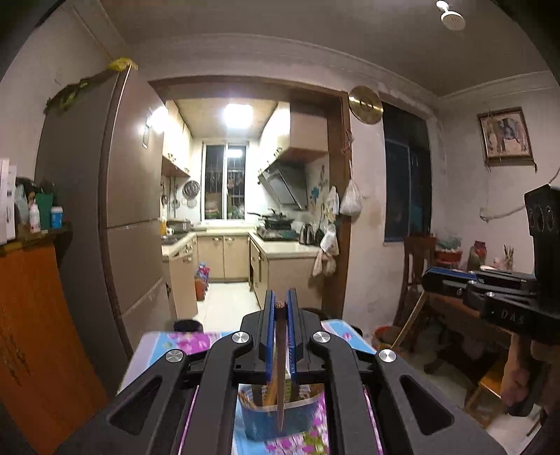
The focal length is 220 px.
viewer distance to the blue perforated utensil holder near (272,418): 0.9 feet
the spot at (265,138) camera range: 9.0 feet
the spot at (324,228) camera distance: 6.2 feet
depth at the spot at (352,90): 4.5 feet
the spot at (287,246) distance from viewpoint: 6.7 feet
